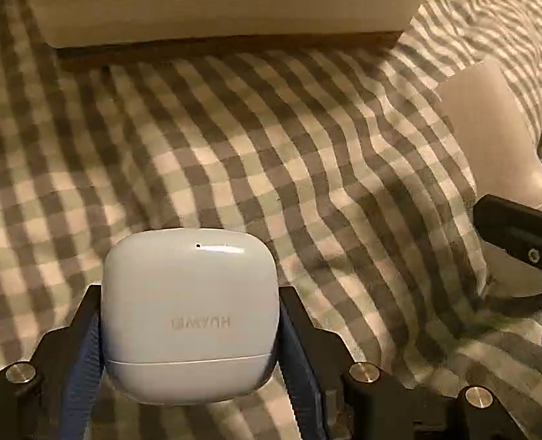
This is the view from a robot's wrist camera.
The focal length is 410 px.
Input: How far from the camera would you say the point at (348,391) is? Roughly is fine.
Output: 8 cm.
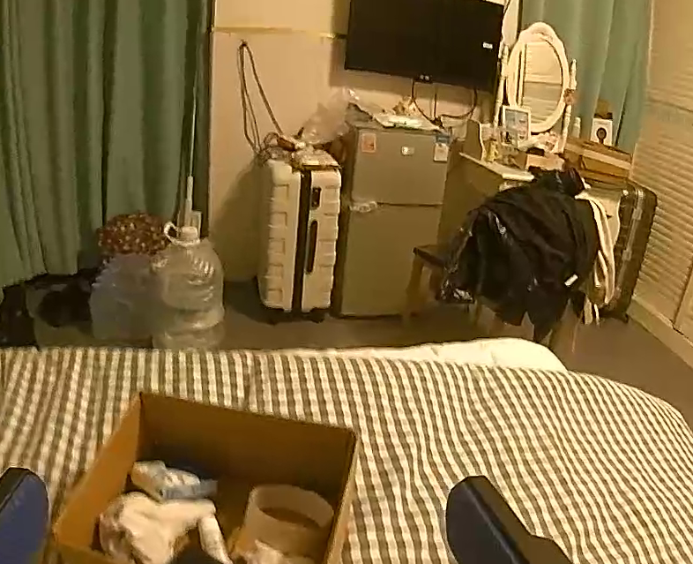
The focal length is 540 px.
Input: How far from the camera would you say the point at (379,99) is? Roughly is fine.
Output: 232 cm.
